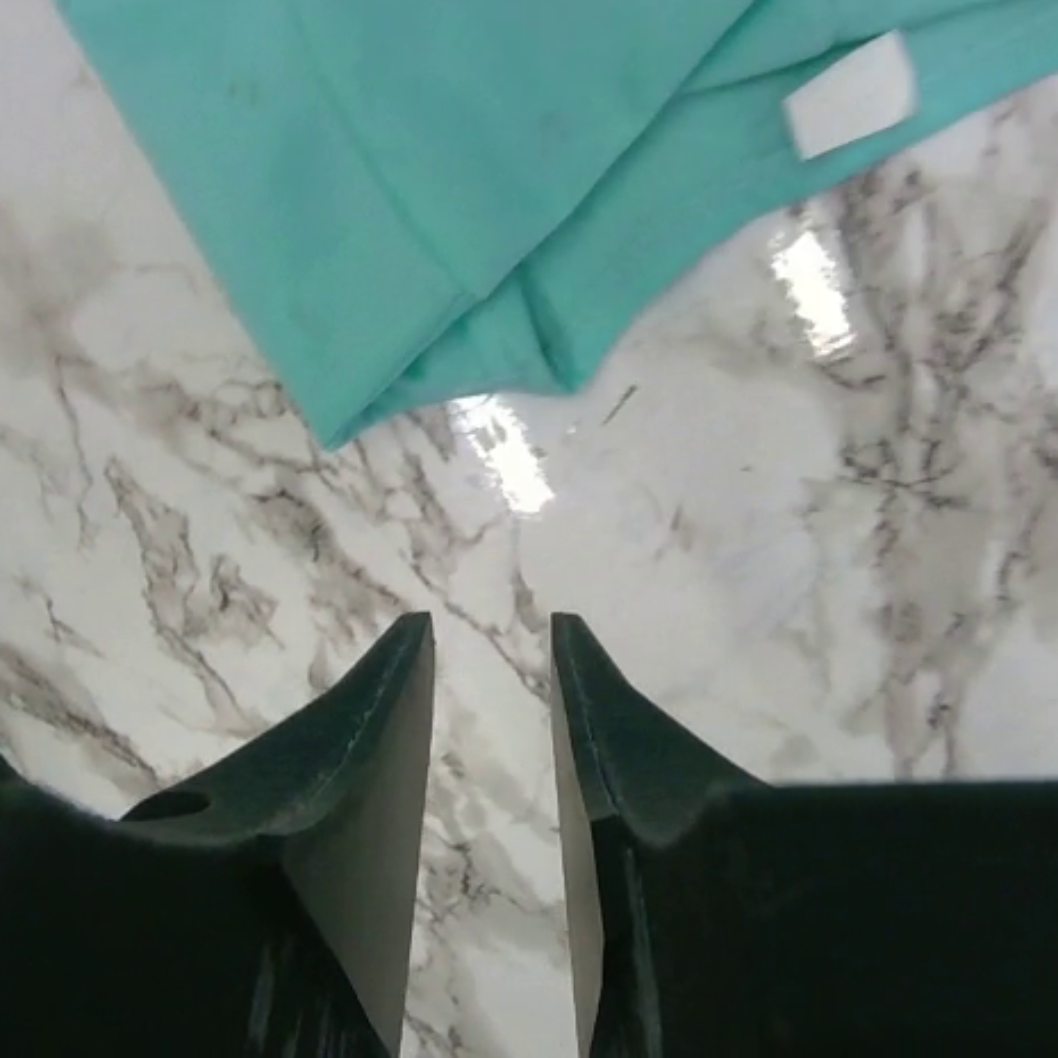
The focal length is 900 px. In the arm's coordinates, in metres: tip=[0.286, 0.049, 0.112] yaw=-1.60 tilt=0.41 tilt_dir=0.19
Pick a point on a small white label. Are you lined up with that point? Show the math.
Small white label: at (863, 96)
Spot straight below the gripper: (537, 418)
Error right in the picture ≈ 0.071 m
Error up in the picture ≈ 0.078 m
Picture right, in the arm's axes = (cos(yaw), sin(yaw)) = (cos(-1.60), sin(-1.60)) = (-0.029, -1.000)
Picture up, in the arm's axes = (-sin(yaw), cos(yaw)) = (1.000, -0.029)
Move = error right * picture right + error up * picture up = 0.071 * (-0.029, -1.000) + 0.078 * (1.000, -0.029) = (0.076, -0.073) m
New position = tip + move = (0.286, 0.049) + (0.076, -0.073) = (0.362, -0.024) m
Length of the move = sqrt(0.076^2 + (-0.073)^2) = 0.105 m
Lined up (within 0.02 m)? 0.105 >= 0.02, so no
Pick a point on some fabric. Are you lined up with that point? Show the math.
Fabric: at (437, 171)
Spot straight below the gripper: (537, 418)
Error right in the picture ≈ -0.020 m
Error up in the picture ≈ 0.063 m
Picture right, in the arm's axes = (cos(yaw), sin(yaw)) = (cos(-1.60), sin(-1.60)) = (-0.029, -1.000)
Picture up, in the arm's axes = (-sin(yaw), cos(yaw)) = (1.000, -0.029)
Move = error right * picture right + error up * picture up = -0.020 * (-0.029, -1.000) + 0.063 * (1.000, -0.029) = (0.064, 0.018) m
New position = tip + move = (0.286, 0.049) + (0.064, 0.018) = (0.350, 0.067) m
Length of the move = sqrt(0.064^2 + 0.018^2) = 0.066 m
Lined up (within 0.02 m)? 0.066 >= 0.02, so no
